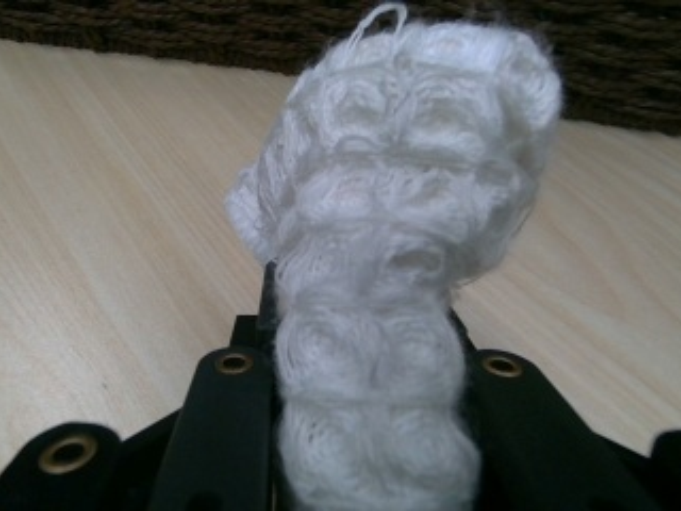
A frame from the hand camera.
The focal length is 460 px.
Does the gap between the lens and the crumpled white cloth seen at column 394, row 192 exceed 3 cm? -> Yes.
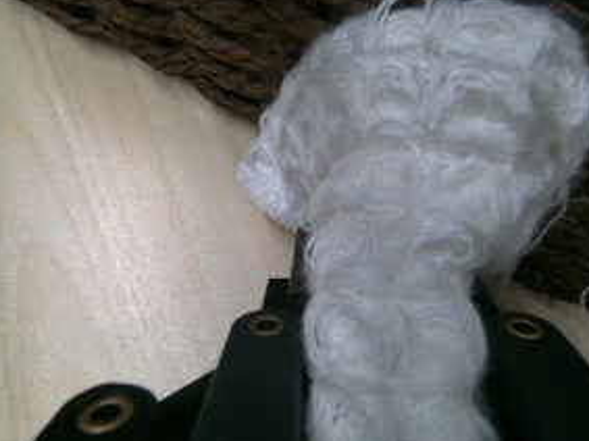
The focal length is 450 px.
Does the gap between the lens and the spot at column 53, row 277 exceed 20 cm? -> No.
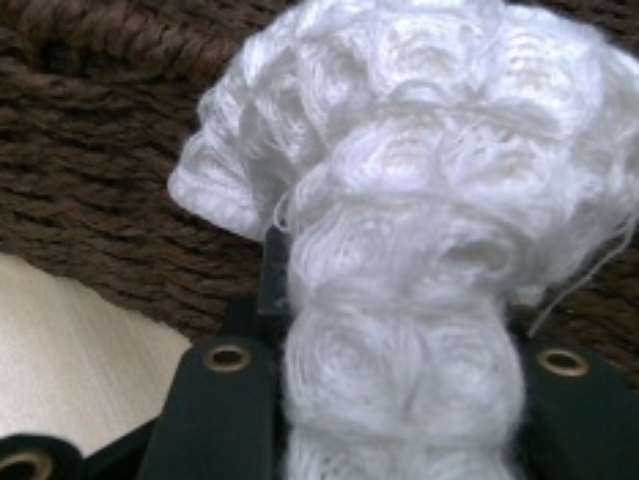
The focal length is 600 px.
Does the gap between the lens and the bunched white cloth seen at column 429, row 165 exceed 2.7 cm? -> Yes.
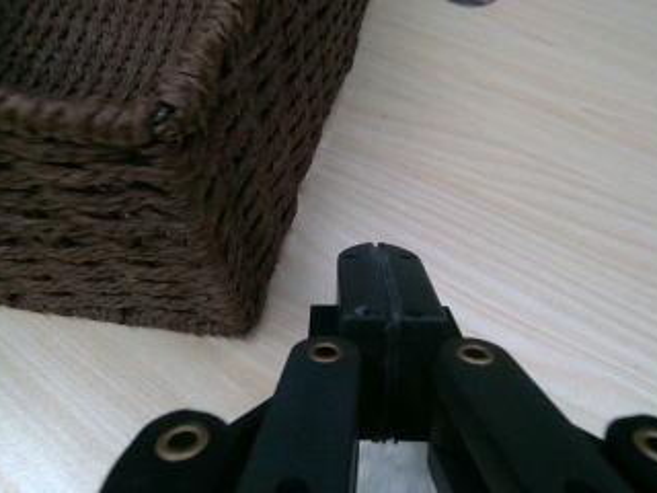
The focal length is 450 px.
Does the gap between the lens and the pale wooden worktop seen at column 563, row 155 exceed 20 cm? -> Yes.
